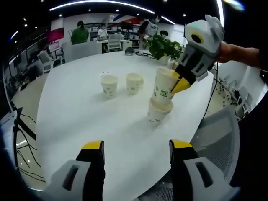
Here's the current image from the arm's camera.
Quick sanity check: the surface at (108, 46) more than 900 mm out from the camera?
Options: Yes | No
Yes
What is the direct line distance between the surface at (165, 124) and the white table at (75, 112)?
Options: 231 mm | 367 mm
367 mm
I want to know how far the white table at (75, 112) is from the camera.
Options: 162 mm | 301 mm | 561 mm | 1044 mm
301 mm
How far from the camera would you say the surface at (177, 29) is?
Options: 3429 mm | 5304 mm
3429 mm
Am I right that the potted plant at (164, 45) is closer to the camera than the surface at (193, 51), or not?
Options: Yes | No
No
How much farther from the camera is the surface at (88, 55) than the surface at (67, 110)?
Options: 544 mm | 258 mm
544 mm
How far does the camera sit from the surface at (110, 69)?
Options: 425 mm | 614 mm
614 mm
